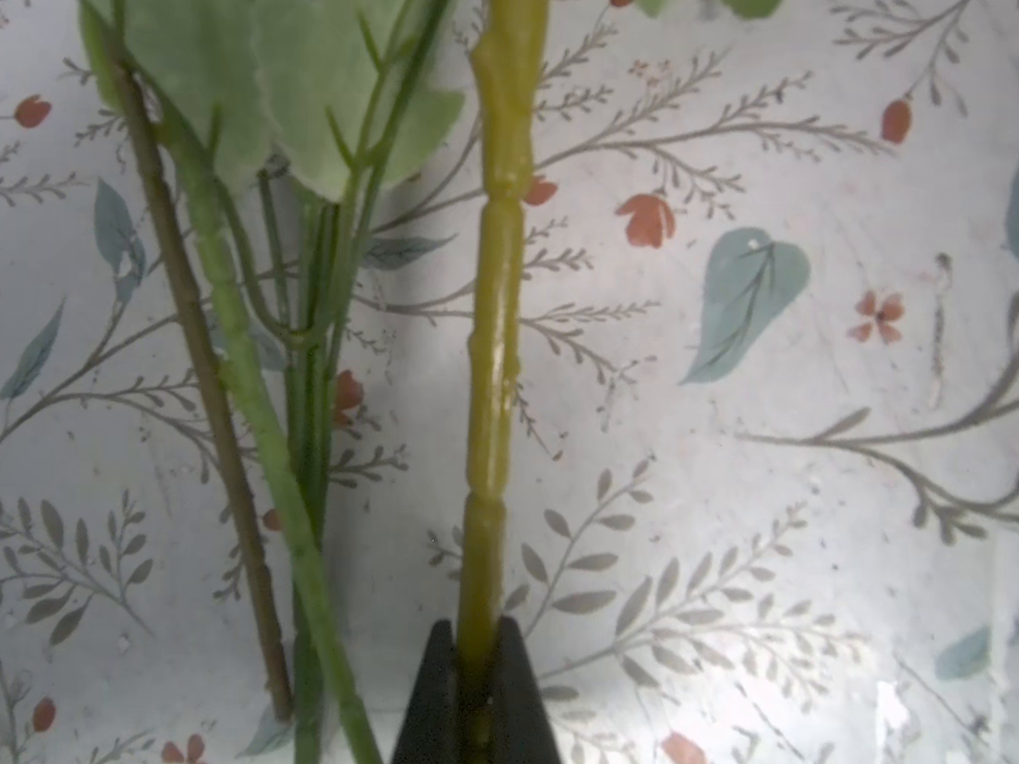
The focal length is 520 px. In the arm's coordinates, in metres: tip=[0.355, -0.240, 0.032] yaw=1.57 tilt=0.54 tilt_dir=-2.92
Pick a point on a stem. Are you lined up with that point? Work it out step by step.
Stem: at (141, 131)
Spot straight below the gripper: (465, 653)
Offset right in the image ~ -0.074 m
Offset up in the image ~ 0.100 m
Image right, in the arm's axes = (cos(yaw), sin(yaw)) = (cos(1.57), sin(1.57)) = (0.001, 1.000)
Image up, in the arm's axes = (-sin(yaw), cos(yaw)) = (-1.000, 0.001)
Move = offset right * image right + offset up * image up = -0.074 * (0.001, 1.000) + 0.100 * (-1.000, 0.001) = (-0.100, -0.074) m
Target = tip + move = (0.355, -0.240) + (-0.100, -0.074) = (0.255, -0.314) m
Distance to move = sqrt((-0.100)**2 + (-0.074)**2) = 0.124 m
Lined up (within 0.02 m)? 0.124 >= 0.02, so no
